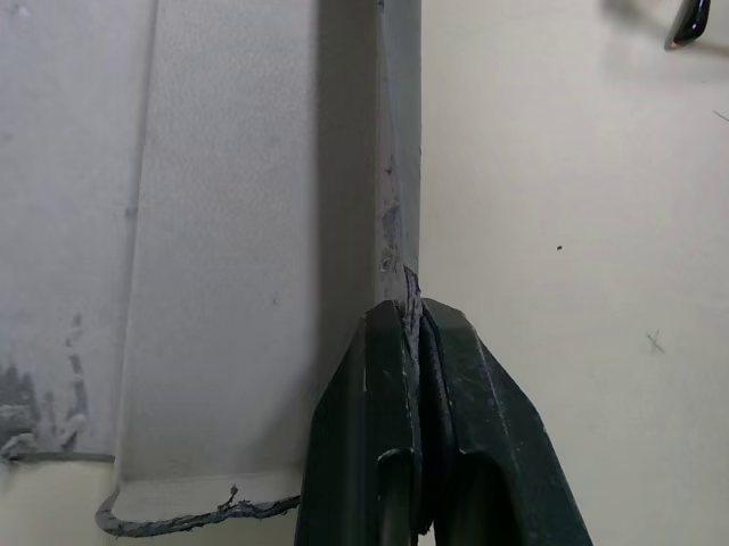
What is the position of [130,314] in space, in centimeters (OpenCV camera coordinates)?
(-5.6, 0.9, 10.8)

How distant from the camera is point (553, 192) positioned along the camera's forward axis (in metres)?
0.112

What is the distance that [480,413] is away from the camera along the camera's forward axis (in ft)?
0.202

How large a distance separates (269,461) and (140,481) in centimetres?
2.9

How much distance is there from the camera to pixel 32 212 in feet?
0.368

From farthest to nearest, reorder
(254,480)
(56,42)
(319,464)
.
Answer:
(56,42) > (254,480) > (319,464)

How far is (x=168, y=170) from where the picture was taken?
0.117 metres

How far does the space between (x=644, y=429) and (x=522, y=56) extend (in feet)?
0.319

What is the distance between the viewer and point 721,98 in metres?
0.114

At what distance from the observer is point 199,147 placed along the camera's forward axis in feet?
0.389

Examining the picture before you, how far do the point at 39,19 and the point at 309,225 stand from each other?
9.9 centimetres

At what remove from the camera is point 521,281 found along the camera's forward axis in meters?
0.108

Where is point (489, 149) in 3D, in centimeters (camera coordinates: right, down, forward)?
(3.2, -3.2, 11.3)

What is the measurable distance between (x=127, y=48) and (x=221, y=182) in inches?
1.92

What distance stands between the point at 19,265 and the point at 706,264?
0.166 meters

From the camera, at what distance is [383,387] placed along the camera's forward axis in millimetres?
65

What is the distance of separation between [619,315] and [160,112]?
127 mm

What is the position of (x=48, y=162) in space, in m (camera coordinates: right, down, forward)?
(-0.082, -0.030, 0.116)

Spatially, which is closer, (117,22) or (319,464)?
(319,464)

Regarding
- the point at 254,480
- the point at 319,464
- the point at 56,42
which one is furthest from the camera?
the point at 56,42

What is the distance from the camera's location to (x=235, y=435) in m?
0.100

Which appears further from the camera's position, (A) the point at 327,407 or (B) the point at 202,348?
(B) the point at 202,348

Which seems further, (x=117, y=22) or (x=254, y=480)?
(x=117, y=22)
